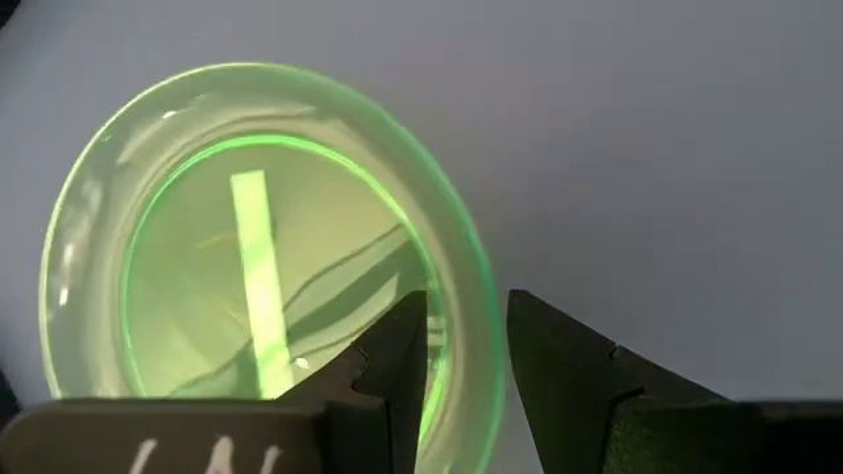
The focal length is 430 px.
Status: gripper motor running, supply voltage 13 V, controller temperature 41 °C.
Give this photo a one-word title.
Gripper
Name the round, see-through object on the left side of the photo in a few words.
A translucent green plate
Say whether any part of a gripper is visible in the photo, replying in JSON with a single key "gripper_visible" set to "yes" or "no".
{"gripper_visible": "yes"}
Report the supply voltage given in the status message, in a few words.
13 V
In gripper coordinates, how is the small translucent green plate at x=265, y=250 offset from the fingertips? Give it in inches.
2.3 left, 0.4 up and 0.9 forward
